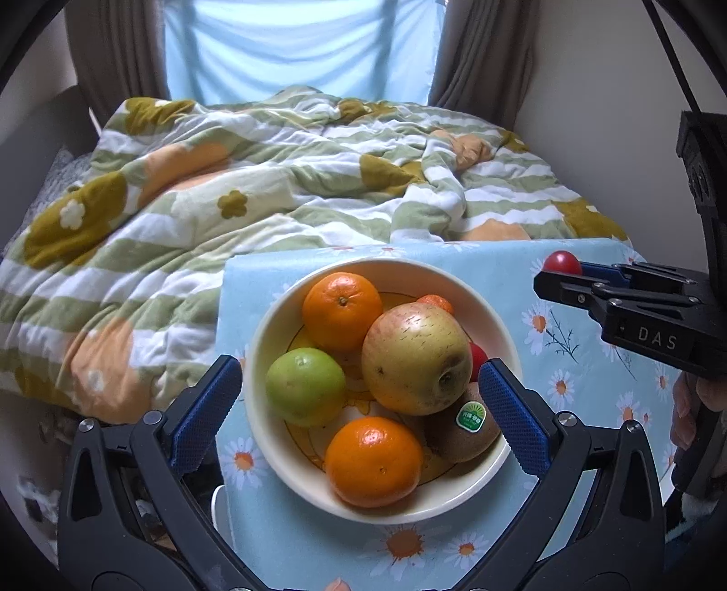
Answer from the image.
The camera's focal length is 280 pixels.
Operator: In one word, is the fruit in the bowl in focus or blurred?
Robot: Focused
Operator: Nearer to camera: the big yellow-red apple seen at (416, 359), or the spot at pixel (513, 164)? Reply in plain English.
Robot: Between the big yellow-red apple seen at (416, 359) and the spot at pixel (513, 164), the one closer to the camera is the big yellow-red apple seen at (416, 359).
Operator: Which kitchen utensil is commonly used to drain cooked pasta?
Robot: A colander
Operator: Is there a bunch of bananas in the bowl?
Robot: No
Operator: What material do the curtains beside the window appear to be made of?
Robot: Fabric
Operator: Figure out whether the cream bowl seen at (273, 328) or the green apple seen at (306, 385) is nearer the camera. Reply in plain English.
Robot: Of the green apple seen at (306, 385) and the cream bowl seen at (273, 328), the camera is closer to the green apple.
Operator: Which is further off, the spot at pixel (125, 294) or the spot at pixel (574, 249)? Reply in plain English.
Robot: Between the spot at pixel (125, 294) and the spot at pixel (574, 249), the object deeper in the scene is the spot at pixel (125, 294).
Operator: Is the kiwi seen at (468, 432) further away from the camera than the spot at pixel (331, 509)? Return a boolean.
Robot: True
